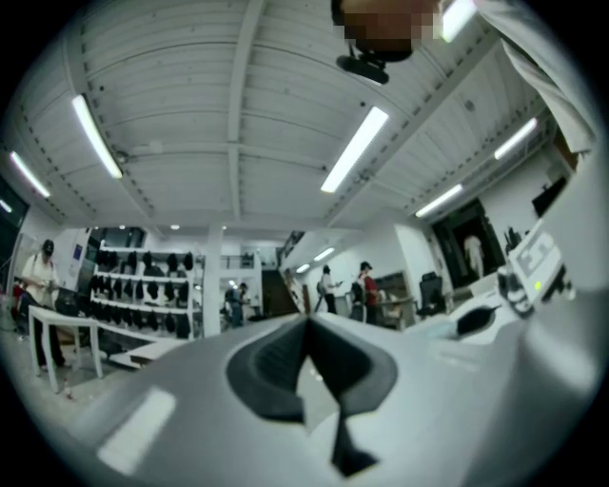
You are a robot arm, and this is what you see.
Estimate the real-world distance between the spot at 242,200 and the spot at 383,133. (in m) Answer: Roughly 2.524 m
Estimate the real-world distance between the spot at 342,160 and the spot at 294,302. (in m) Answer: Roughly 5.262 m
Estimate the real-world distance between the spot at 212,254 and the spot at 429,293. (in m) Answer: Roughly 4.378 m
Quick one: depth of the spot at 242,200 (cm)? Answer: Roughly 247.4 cm
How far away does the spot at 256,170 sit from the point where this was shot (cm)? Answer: Roughly 194.0 cm
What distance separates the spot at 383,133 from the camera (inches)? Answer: Roughly 60.1 in
